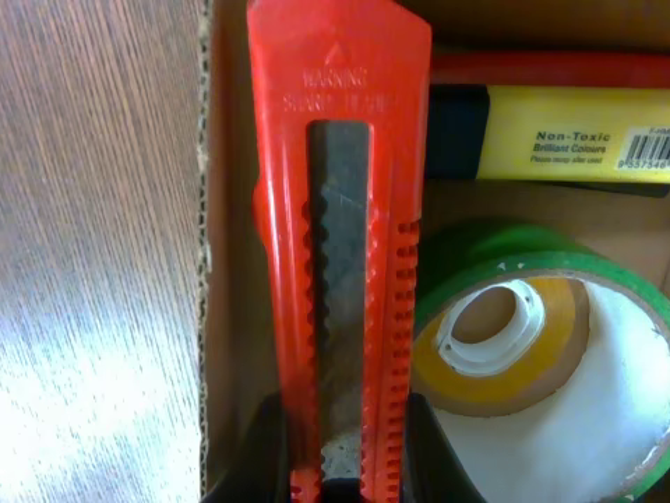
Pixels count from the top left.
Which is farther out, the spot at 53,373 or the spot at 355,119? Return JSON.
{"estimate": "spot at 53,373"}
How far off is the spot at 84,49 from the spot at 53,373, in m? Return JSON.
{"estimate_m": 0.128}
Depth of the spot at 284,211 from the viewer, in m? Return JSON.
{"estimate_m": 0.070}
